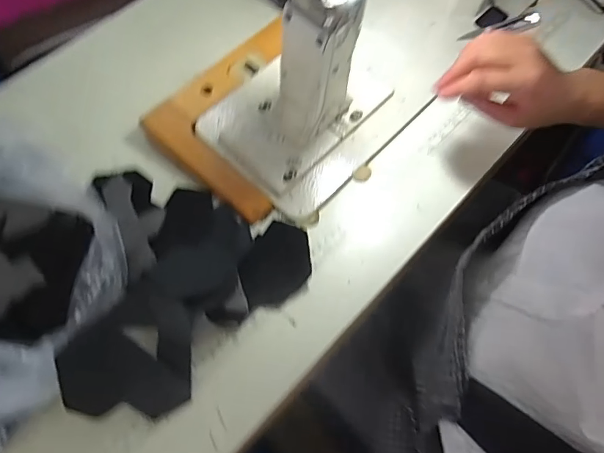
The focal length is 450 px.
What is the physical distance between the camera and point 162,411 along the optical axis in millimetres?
400

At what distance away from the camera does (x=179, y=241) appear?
480 mm

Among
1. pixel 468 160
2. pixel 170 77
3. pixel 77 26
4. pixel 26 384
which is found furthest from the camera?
pixel 77 26

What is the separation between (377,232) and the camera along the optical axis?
1.576 feet

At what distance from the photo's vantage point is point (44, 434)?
412mm

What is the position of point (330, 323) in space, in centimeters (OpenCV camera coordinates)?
(2.8, 9.4, 43.9)

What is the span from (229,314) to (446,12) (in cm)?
47.8

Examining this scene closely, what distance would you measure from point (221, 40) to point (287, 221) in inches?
13.58

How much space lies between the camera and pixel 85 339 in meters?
0.378

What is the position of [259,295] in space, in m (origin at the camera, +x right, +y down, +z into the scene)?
(-0.041, 0.068, 0.444)

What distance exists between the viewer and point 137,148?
1.776 feet

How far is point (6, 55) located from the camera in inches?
39.54

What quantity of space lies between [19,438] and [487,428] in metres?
0.395

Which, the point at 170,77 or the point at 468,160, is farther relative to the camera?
the point at 170,77

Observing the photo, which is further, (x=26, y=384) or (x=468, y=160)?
(x=468, y=160)

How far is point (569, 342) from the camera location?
26.2cm

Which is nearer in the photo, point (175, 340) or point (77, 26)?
point (175, 340)

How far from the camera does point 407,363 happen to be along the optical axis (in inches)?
21.54

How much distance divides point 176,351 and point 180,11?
51.1 cm

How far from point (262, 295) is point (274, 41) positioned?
32.6cm

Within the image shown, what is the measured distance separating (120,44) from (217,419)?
0.530 metres

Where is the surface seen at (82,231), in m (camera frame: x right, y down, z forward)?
(-0.233, 0.005, 0.489)

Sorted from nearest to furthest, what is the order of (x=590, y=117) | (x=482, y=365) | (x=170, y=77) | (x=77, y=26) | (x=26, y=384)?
(x=482, y=365), (x=26, y=384), (x=590, y=117), (x=170, y=77), (x=77, y=26)
